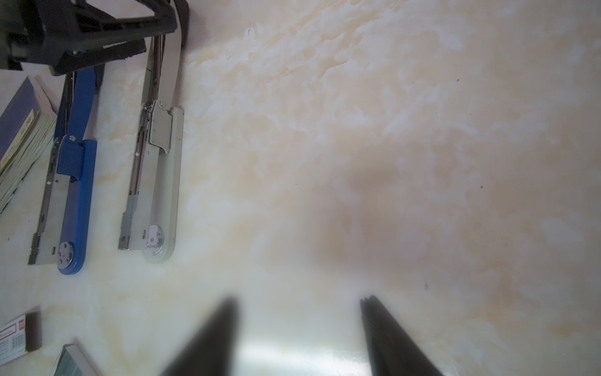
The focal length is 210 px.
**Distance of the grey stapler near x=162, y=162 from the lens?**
23.0cm from the camera.

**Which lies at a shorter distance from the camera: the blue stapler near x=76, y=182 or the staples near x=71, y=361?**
The staples is closer.

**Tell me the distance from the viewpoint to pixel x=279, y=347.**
16.5cm.

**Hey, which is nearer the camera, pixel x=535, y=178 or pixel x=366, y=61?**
Pixel x=535, y=178, I think.

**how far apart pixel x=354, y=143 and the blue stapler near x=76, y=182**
Close to 32.8cm.

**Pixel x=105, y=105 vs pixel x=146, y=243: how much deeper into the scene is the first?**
Just about 7.3cm.

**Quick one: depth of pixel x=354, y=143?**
Estimated at 17.3cm.

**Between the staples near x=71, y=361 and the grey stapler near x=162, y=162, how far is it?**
approx 21.1cm

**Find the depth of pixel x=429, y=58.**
Approximately 16.6cm.

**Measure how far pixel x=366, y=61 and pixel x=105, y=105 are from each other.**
~32.9cm

